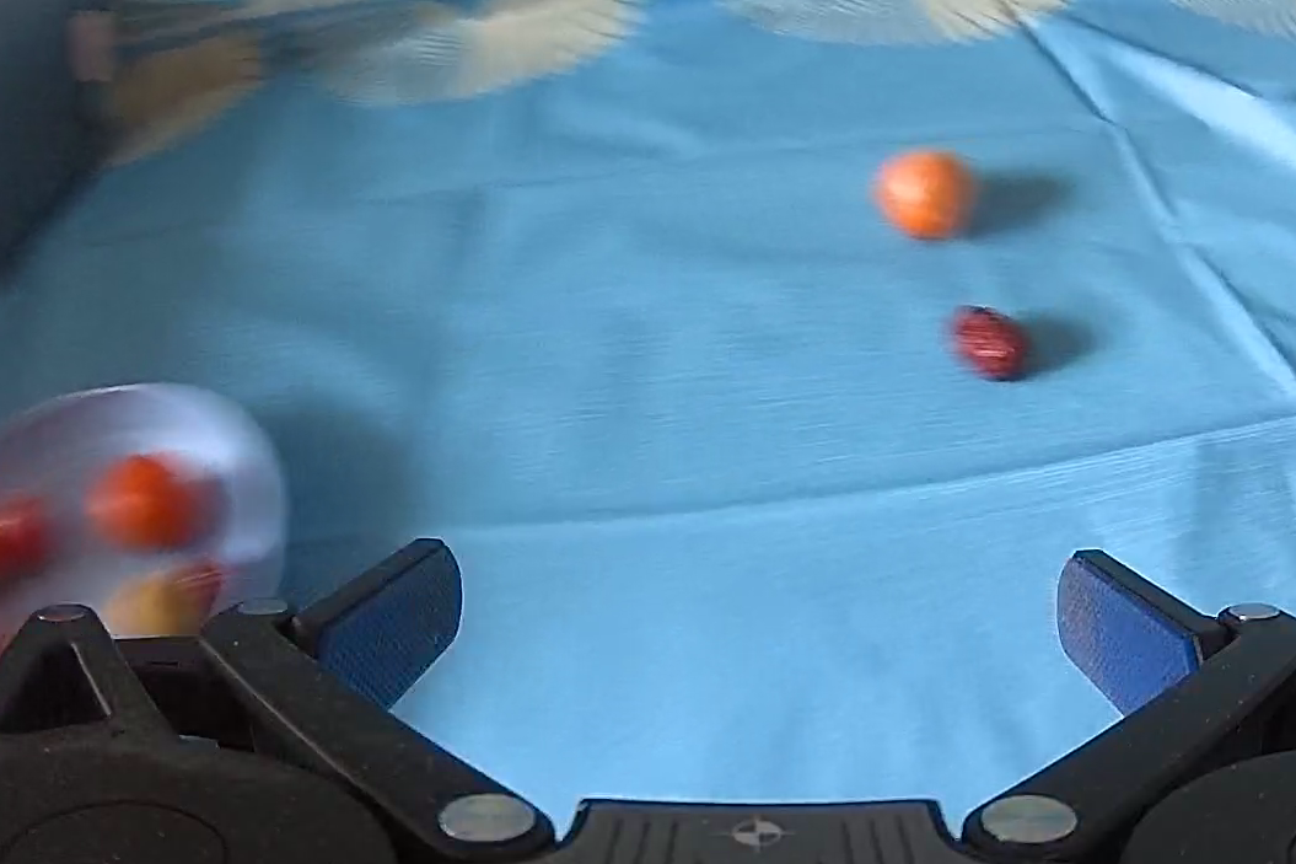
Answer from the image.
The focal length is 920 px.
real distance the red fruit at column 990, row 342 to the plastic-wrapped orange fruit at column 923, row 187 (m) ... 0.083
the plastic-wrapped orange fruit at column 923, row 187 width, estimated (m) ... 0.041
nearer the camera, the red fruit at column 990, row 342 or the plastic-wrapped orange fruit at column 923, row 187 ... red fruit
